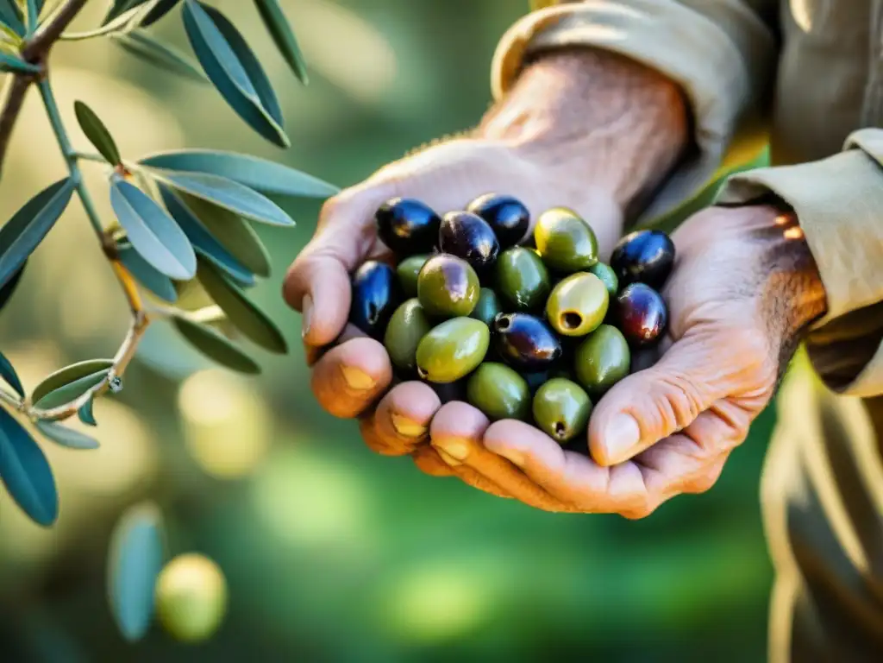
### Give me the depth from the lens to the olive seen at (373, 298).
41.5 centimetres or so.

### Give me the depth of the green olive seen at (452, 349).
39.6 centimetres or so.

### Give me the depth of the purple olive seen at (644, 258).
42.8 centimetres or so.

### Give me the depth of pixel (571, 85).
49.6 centimetres or so.

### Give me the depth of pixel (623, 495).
38.5 centimetres or so.

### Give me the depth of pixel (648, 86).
49.0 centimetres or so.

